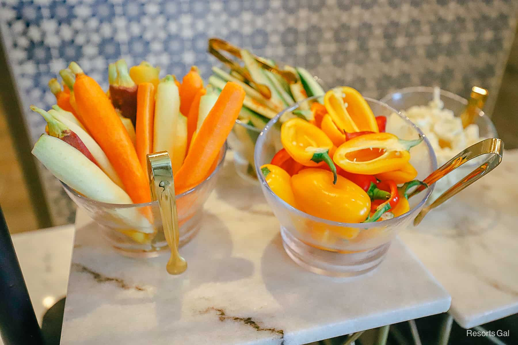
Q1. What distance is the baby carrot seen at [110, 134] from the camera at? (in metres) Number only.
A1. 0.457

Q2. What distance is point [354, 195] from the camera at? (in metres) Number only.
A2. 0.444

Q3. What distance is the gold serving tong seen at [165, 205] from the camera at? (in metres) Number only.
A3. 0.430

Q4. What distance is the glass bowl with carrot stick seen at [123, 156] from the camera at? (in metres) Number only.
A4. 0.457

Q5. What distance is the glass bowl with zucchini slice seen at [260, 96] from the camera at? (in metres) Number only.
A5. 0.577

Q6. What distance is the glass bowl with mini pepper seen at [341, 180] from the camera at? (in metres) Number only.
A6. 0.454

Q7. In this picture, how far from the camera is point [450, 282]? (in metres) Number only.
A7. 0.511

